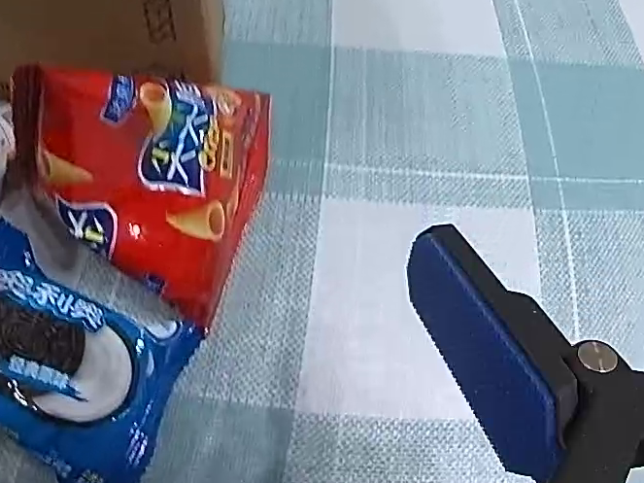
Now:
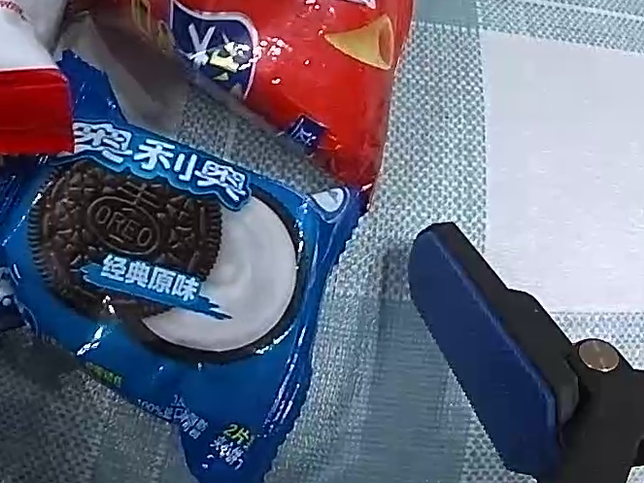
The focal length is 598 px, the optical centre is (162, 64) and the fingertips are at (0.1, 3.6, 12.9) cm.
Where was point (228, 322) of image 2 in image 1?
[85, 403]
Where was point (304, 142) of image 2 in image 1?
[152, 288]
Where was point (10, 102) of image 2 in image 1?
out of view
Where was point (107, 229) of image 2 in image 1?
[13, 340]
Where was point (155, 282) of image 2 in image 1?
[42, 375]
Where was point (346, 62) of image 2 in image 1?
[182, 235]
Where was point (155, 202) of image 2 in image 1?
[44, 325]
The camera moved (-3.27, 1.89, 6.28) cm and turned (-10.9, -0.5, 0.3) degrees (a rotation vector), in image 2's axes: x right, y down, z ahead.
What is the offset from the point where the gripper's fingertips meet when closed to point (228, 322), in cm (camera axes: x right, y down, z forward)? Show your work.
In image 1: (85, 403)
Lens distortion: too large to triangulate
Depth ≈ 10.5 cm
Right of the camera ≈ 1.2 cm
Down from the camera ≈ 4.9 cm
From the fingertips = (right, down, depth) − fingertips = (1.2, 4.9, 10.5) − (0.1, 3.6, 12.9) = (1.1, 1.3, -2.4) cm
Between the fingers? maybe
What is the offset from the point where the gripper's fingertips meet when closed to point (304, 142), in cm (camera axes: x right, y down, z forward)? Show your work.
In image 1: (152, 288)
Lens distortion: small
Without the rotation = (152, 288) rotated by (10.9, 0.5, -0.3) degrees = (158, 166)
Parallax in x = 158 − 304 = -146 px
Pixels from centre = 158 − 162 = -4 px
Depth = (focal length × move right − pixels from centre × move ahead) / parallax = (598 × (-3.27) − (-4) × 6.28) / (-146) = (-1955.46 − (-25.12)) / (-146) = -1930.34 / (-146) = 13.2 cm
Right of the camera = (x − centre x) × depth / focal length = (304 − 162) × 13.2 / 598 = 3.1 cm
Down from the camera = (y − centre y) × depth / focal length = (142 − 64) × 13.2 / 598 = 1.7 cm
From the fingertips = (right, down, depth) − fingertips = (3.1, 1.7, 13.2) − (0.1, 3.6, 12.9) = (3.0, -1.9, 0.3) cm
Between the fingers? maybe
